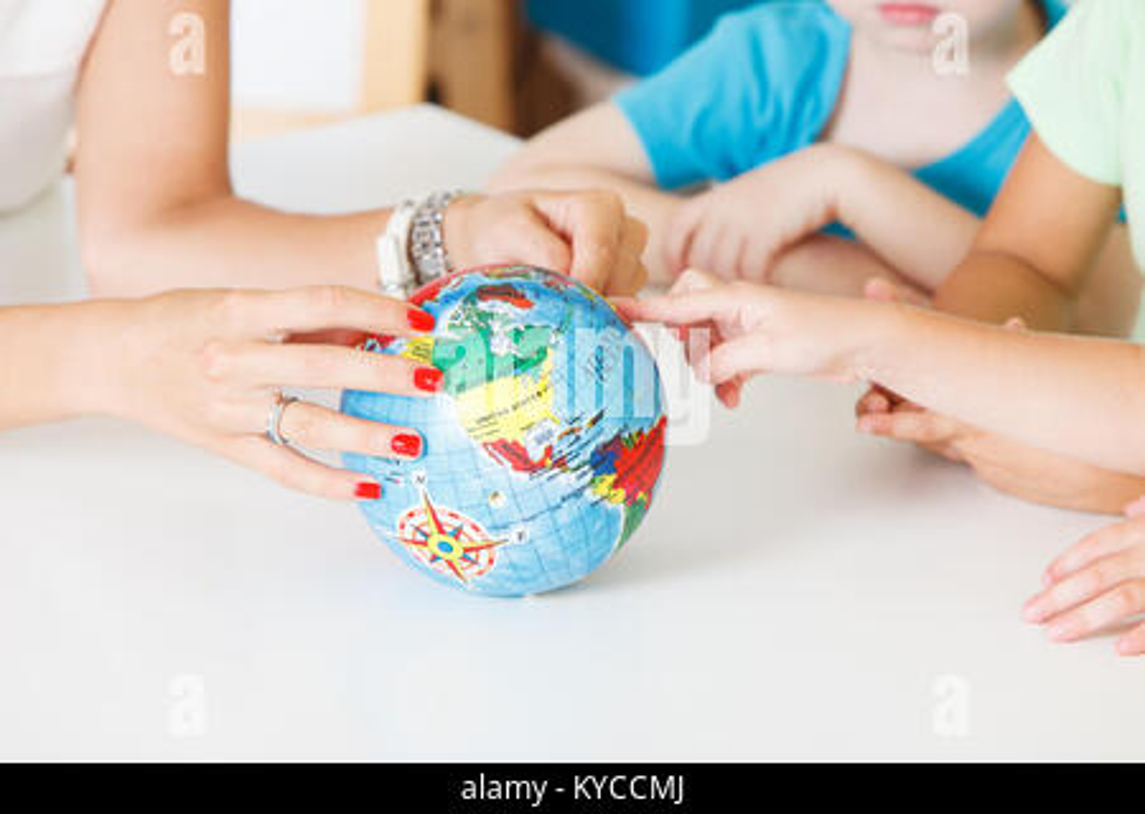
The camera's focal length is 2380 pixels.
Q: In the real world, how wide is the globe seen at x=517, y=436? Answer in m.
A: Somewhere near 0.15 metres.
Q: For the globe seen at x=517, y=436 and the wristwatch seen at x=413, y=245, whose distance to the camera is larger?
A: The farther one is the wristwatch.
